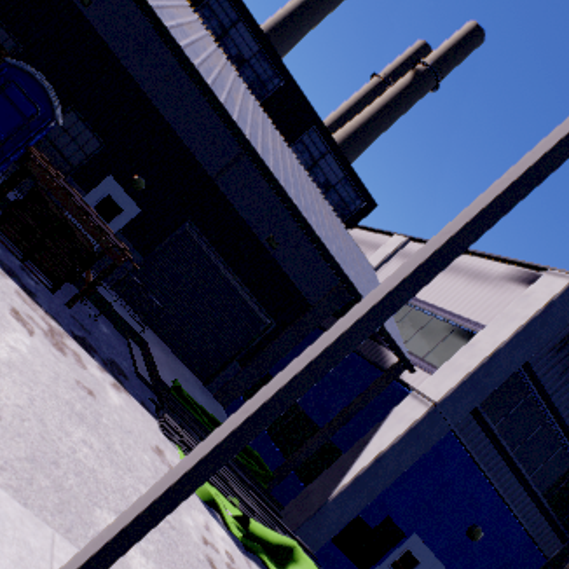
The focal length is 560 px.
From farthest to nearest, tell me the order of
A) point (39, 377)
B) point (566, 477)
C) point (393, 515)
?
point (566, 477)
point (393, 515)
point (39, 377)

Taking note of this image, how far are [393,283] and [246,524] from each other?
307 inches

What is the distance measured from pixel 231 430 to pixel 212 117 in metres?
16.0

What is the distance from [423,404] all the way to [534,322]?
11.7ft

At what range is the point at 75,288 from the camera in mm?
15053

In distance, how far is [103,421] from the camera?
835cm

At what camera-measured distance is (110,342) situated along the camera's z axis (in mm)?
13531

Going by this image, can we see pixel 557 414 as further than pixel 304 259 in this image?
No

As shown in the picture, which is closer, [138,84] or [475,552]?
[475,552]

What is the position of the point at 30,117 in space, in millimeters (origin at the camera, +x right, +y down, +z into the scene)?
(-5422, -3520, 11665)

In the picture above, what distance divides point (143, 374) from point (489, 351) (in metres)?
8.87

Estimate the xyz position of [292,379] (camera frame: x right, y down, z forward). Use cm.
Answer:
(5, 70, 403)

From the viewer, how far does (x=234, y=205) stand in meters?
19.3

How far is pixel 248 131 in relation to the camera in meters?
13.7

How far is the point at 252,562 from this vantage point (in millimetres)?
9550

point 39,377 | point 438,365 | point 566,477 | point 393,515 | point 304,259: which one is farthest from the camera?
point 304,259

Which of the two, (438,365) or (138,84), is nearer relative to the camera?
(438,365)

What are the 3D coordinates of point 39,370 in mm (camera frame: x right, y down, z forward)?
(-3472, 1229, 7554)

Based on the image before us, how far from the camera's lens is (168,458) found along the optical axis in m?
10.00

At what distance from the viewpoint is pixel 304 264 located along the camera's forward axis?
67.8ft

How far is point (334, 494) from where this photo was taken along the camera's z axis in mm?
14050

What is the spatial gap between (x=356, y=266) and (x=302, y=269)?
359 centimetres

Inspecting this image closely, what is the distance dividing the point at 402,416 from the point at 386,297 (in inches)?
451
